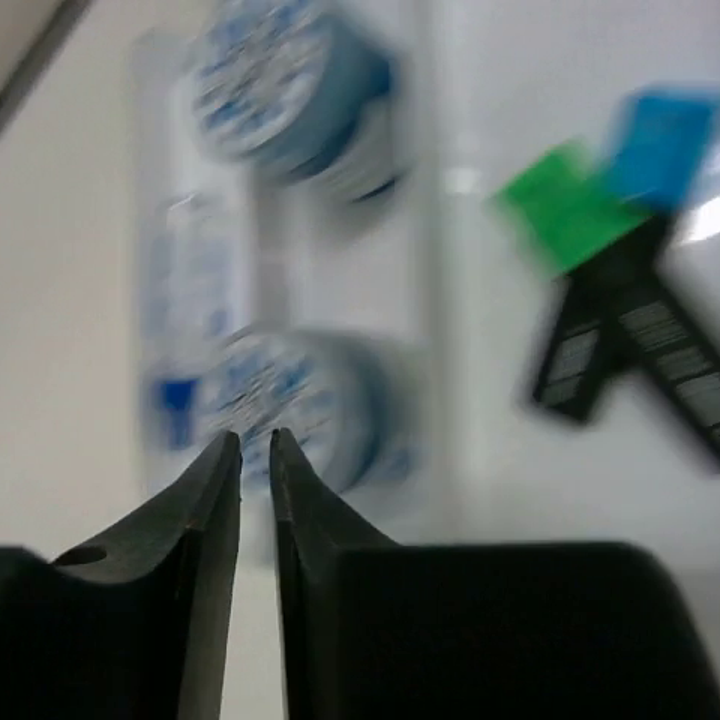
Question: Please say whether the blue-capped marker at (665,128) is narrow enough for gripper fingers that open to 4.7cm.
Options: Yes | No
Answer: Yes

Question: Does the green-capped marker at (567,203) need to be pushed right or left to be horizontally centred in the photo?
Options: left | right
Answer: left

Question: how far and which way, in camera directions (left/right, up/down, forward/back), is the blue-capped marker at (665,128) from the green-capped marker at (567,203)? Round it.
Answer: 2cm right, 2cm up, 2cm back.

